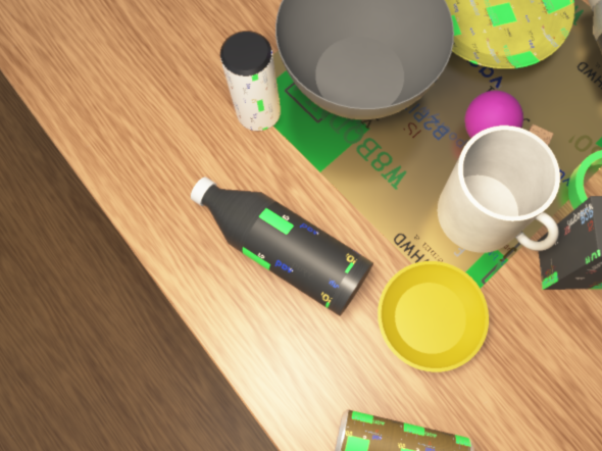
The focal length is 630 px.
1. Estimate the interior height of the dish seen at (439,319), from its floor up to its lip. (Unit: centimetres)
Approximately 1.8 cm
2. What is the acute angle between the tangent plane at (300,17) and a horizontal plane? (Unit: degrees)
Approximately 67 deg
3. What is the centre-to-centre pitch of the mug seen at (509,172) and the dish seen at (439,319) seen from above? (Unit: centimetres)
Approximately 14.0 cm
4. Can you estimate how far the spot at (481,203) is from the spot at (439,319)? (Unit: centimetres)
Approximately 14.8 cm
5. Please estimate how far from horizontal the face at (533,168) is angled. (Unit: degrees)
Approximately 90 deg
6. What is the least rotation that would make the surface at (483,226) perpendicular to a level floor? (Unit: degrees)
Approximately 0 deg
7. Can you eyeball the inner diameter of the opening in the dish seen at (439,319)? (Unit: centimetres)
Approximately 11.3 cm
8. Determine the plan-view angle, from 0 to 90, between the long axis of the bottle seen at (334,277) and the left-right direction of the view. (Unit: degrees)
Approximately 34 deg
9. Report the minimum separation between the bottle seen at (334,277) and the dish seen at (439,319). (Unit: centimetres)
Approximately 2.3 cm
